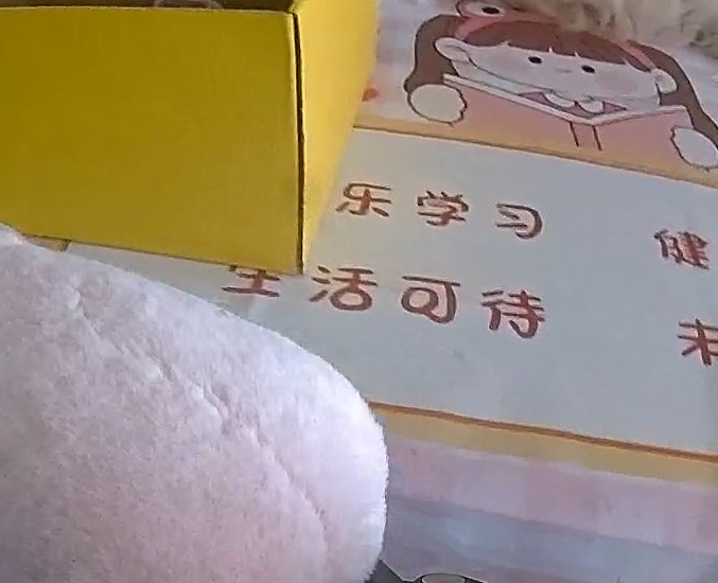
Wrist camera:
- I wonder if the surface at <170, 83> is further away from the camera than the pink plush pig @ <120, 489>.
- Yes
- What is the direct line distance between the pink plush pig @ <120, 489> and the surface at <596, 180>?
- 35.7 cm
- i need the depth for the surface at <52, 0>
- 47.5 cm
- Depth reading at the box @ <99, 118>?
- 28.9 cm
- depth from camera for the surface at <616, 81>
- 49.3 cm
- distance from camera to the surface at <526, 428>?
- 28.2 cm
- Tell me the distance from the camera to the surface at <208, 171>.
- 30.0 cm
